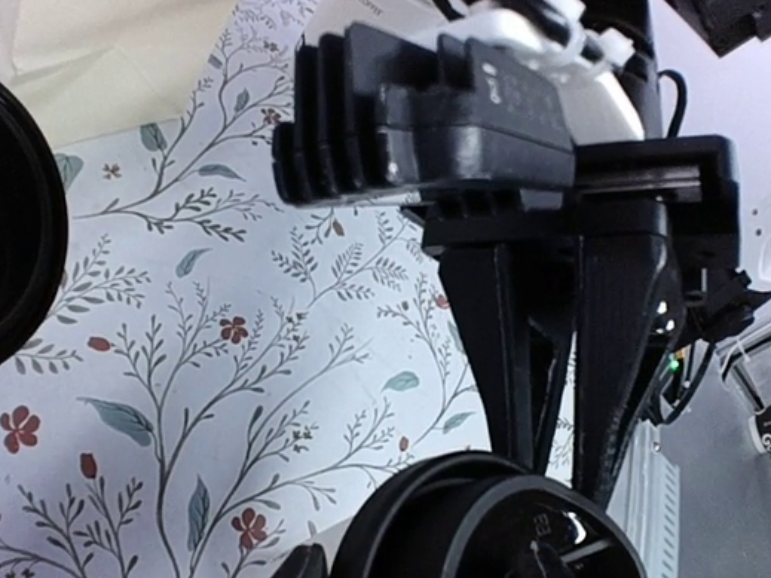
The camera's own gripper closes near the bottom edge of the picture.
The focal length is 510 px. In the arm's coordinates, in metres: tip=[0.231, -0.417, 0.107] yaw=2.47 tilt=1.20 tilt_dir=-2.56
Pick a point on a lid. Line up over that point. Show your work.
Lid: pixel (6, 196)
Going straight down, the gripper lands at: (422, 568)
Error right in the image ≈ -0.118 m
Error up in the image ≈ 0.078 m
Image right, in the arm's axes = (cos(yaw), sin(yaw)) = (cos(2.47), sin(2.47)) = (-0.783, 0.622)
Image up, in the arm's axes = (-sin(yaw), cos(yaw)) = (-0.622, -0.783)
Move = error right · image right + error up · image up = -0.118 · (-0.783, 0.622) + 0.078 · (-0.622, -0.783) = (0.044, -0.134) m
Target = tip + move = (0.231, -0.417) + (0.044, -0.134) = (0.275, -0.551) m
Length of the move = √(0.044² + (-0.134)²) = 0.141 m
Lined up before the move (within 0.02 m)? 0.141 ≥ 0.02, so no
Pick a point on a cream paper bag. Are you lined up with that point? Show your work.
Cream paper bag: pixel (103, 45)
Going straight down, the gripper lands at: (422, 568)
Error right in the image ≈ -0.132 m
Error up in the image ≈ 0.176 m
Image right, in the arm's axes = (cos(yaw), sin(yaw)) = (cos(2.47), sin(2.47)) = (-0.783, 0.622)
Image up, in the arm's axes = (-sin(yaw), cos(yaw)) = (-0.622, -0.783)
Move = error right · image right + error up · image up = -0.132 · (-0.783, 0.622) + 0.176 · (-0.622, -0.783) = (-0.006, -0.220) m
Target = tip + move = (0.231, -0.417) + (-0.006, -0.220) = (0.225, -0.637) m
Length of the move = √((-0.006)² + (-0.220)²) = 0.220 m
Lined up (within 0.02 m)? 0.220 ≥ 0.02, so no
